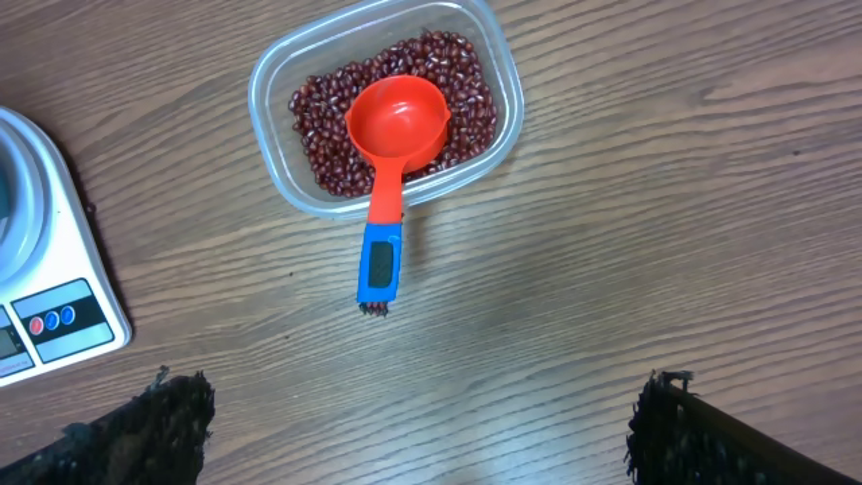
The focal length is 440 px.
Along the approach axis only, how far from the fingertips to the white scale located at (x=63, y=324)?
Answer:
About 0.211m.
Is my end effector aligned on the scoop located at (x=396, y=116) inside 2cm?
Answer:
No.
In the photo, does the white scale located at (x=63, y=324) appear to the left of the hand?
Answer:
Yes.
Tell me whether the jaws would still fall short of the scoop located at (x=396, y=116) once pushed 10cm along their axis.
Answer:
Yes.
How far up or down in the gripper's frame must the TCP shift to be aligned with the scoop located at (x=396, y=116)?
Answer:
Up by 0.024m.
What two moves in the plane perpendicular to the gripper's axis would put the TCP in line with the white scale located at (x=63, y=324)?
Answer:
Left by 0.289m, then down by 0.131m.
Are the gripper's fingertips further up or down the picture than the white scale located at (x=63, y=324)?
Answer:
Down.
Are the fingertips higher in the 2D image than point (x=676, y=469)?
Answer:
Yes.
